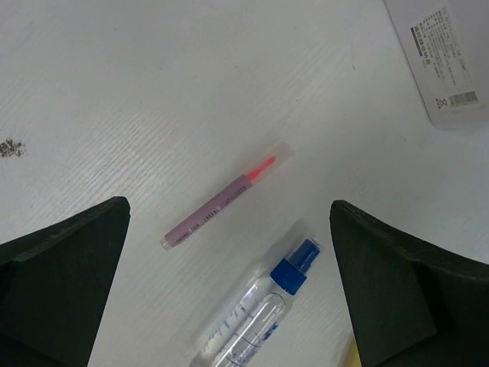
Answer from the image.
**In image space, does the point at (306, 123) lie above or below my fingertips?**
Above

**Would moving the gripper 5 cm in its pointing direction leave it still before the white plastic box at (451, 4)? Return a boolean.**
True

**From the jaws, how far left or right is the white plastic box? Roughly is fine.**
13 cm right

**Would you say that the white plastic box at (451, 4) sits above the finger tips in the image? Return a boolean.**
True

